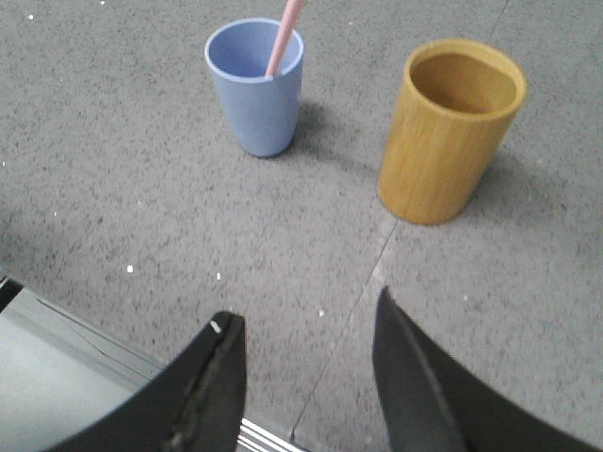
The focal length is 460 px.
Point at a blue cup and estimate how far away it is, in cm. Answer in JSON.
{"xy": [260, 104], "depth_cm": 36.8}
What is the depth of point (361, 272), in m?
0.376
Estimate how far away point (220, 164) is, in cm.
44.1
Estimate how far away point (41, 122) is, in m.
0.474
